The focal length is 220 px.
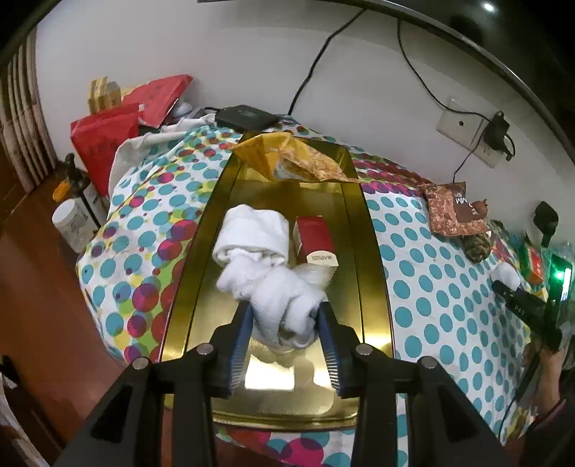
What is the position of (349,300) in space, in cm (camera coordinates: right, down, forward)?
(6.5, 5.2, 20.7)

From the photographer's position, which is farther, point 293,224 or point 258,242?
point 293,224

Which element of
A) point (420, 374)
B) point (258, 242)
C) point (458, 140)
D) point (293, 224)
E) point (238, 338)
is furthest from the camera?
point (458, 140)

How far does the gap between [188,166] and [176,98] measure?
27.6 centimetres

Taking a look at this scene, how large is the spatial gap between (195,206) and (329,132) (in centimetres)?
34.0

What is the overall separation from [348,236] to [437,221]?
0.176 meters

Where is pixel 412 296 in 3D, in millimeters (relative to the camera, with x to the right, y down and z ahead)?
(150, 56, 222)

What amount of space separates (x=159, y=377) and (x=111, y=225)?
0.839ft

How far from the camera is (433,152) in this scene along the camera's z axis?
359 mm

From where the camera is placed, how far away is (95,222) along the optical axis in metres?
0.360

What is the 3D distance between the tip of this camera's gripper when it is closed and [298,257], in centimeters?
8.9

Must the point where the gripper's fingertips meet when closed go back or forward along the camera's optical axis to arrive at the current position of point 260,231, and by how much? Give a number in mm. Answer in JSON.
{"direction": "forward", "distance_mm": 54}

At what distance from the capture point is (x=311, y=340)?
11.8 cm

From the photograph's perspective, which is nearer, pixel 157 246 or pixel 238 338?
pixel 238 338

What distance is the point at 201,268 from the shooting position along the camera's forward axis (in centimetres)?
19.1

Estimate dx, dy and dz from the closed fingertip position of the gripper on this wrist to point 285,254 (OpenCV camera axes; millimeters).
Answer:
(1, -29, 53)

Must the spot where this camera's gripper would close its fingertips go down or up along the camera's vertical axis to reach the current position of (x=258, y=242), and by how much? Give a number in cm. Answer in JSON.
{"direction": "up", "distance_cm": 3.9}

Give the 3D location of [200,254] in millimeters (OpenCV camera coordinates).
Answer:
(-73, 5, 184)

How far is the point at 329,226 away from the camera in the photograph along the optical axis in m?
0.264

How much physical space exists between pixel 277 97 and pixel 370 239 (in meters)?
0.407

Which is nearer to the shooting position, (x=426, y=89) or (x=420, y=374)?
(x=420, y=374)

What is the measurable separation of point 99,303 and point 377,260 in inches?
10.94

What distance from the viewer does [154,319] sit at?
17.1cm

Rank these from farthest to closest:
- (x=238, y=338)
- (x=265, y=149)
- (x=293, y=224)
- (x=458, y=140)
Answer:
1. (x=458, y=140)
2. (x=293, y=224)
3. (x=265, y=149)
4. (x=238, y=338)

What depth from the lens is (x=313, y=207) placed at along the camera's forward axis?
0.283 meters

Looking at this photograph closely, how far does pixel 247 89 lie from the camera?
0.418m

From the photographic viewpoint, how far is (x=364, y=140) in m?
0.414
